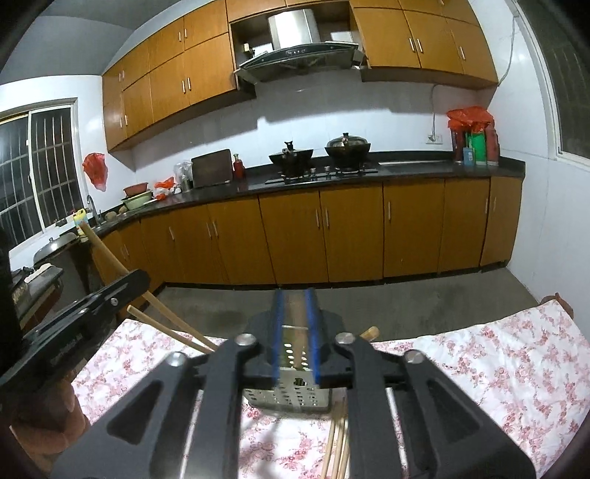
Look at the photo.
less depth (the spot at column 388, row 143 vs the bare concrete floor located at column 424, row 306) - The bare concrete floor located at column 424, row 306.
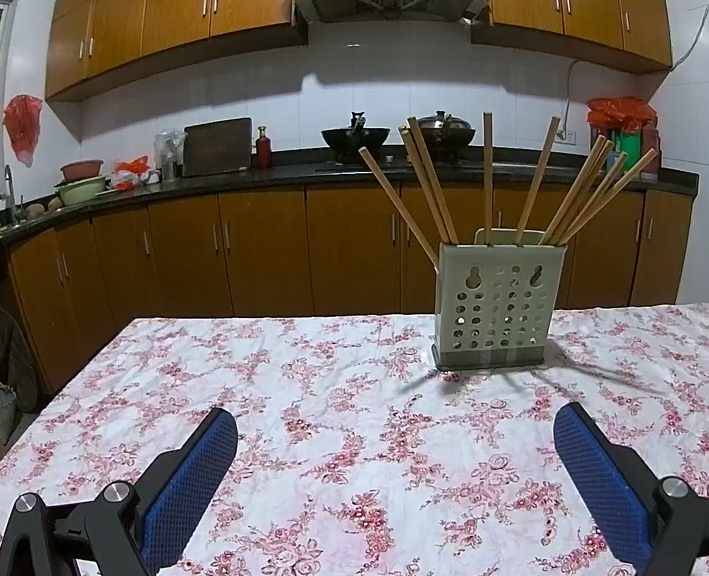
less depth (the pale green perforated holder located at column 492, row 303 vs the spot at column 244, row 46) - The pale green perforated holder located at column 492, row 303.
